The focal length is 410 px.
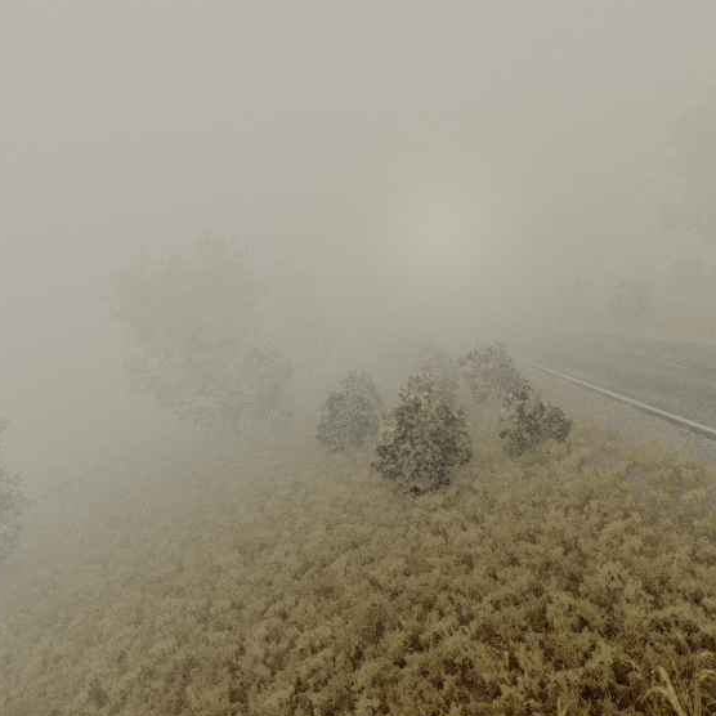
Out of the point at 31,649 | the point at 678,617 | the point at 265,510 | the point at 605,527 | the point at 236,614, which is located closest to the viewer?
the point at 678,617

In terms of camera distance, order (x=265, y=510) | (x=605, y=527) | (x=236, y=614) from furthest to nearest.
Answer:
(x=265, y=510), (x=236, y=614), (x=605, y=527)

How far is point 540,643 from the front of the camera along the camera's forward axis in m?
7.71

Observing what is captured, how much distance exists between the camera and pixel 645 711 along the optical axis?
5929 mm

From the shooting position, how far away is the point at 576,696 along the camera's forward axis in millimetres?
6242

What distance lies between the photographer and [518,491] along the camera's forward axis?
13.0 m

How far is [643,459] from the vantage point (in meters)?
11.9

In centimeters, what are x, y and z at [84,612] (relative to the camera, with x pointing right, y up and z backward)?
(-956, -894, -1492)

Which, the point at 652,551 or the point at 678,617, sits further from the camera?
the point at 652,551

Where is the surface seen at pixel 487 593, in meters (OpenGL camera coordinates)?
(2.92, -5.29, -9.10)

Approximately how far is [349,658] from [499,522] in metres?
5.33

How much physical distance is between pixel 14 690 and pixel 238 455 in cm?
2063

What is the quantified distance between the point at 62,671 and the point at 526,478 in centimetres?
1496

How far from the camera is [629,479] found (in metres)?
11.9

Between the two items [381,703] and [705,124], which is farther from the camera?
[705,124]

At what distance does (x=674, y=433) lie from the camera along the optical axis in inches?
534

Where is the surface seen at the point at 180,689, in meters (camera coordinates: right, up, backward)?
(-4.16, -7.85, -9.94)

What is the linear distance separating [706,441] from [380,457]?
10.6 metres

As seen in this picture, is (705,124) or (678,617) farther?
(705,124)

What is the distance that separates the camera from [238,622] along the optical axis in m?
10.9
